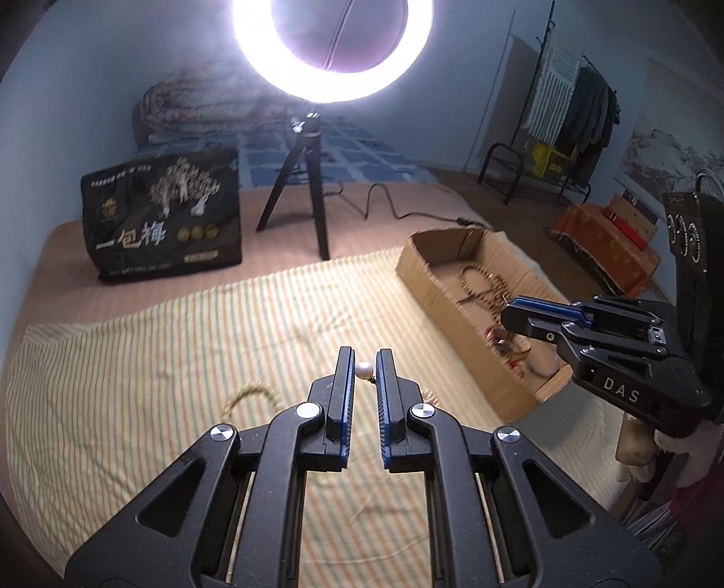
Farther one, point column 175, row 141 or point column 557, row 257?
a: point column 175, row 141
b: point column 557, row 257
Answer:
b
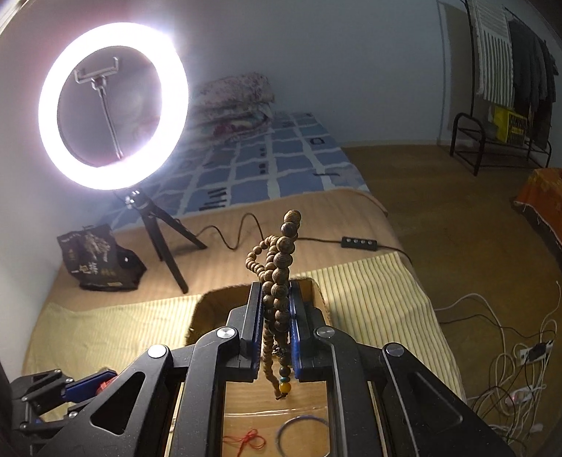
Farther one, point column 256, row 216 or point column 253, row 396?
a: point column 253, row 396
b: point column 256, row 216
Answer:
b
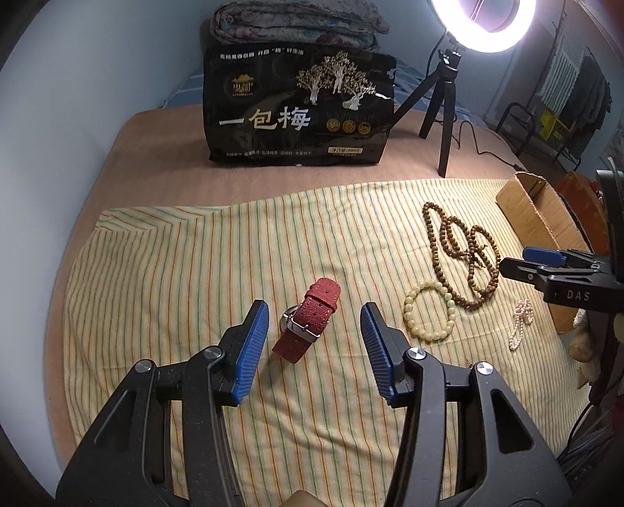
Farther one, point column 344, row 144 or point column 383, row 344?
a: point column 383, row 344
b: point column 344, row 144
Answer:
b
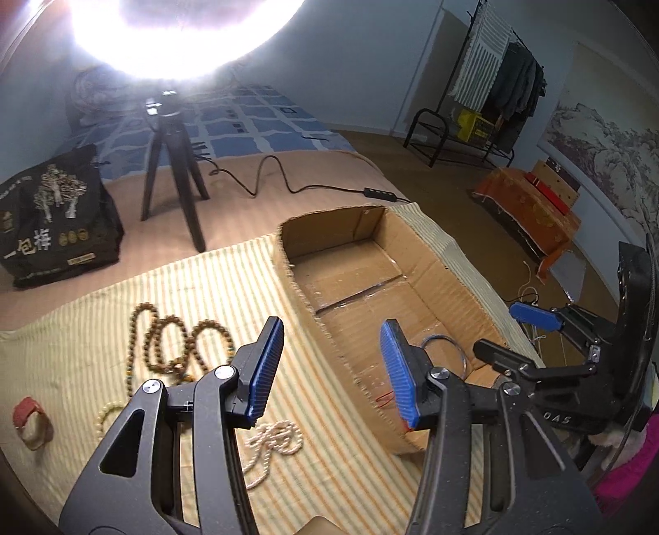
Farther one, point column 367, row 57 or point column 190, row 84?
a: point column 190, row 84
b: point column 367, row 57
Answer:
b
